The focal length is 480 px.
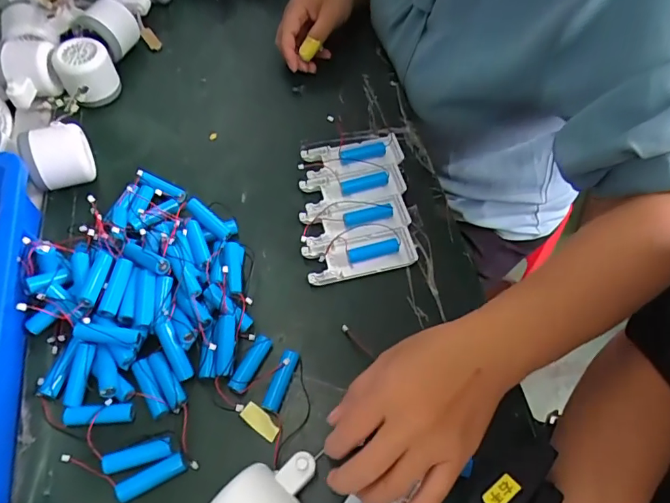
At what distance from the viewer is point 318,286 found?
445 mm

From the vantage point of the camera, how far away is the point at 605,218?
34.5 cm

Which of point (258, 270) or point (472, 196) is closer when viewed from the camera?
point (258, 270)

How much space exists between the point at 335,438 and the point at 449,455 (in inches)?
3.05

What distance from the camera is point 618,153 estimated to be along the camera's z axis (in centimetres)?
35.3

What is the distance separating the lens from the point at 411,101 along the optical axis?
56.1 cm

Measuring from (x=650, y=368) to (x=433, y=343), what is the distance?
19.9cm

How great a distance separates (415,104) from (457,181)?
4.91 inches

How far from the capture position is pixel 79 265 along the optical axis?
0.417 m

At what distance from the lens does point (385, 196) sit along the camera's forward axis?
494 mm

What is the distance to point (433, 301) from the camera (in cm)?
44.2

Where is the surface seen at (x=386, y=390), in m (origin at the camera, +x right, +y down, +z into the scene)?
(0.032, 0.087, 0.299)

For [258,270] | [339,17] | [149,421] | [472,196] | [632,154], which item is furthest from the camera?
[472,196]

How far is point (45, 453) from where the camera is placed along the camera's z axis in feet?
1.207

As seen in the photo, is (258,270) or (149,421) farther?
(258,270)

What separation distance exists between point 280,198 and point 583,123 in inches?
11.21

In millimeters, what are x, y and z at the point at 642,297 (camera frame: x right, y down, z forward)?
(220, 33, 342)

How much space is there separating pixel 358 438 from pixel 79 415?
0.748 feet

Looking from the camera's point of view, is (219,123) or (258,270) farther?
(219,123)

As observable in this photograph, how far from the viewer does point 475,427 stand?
29.6 cm

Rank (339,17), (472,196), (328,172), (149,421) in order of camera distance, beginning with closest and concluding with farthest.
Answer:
(149,421) < (328,172) < (339,17) < (472,196)

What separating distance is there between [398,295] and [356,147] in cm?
17.5

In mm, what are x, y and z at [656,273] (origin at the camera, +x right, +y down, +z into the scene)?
(232, 16, 344)
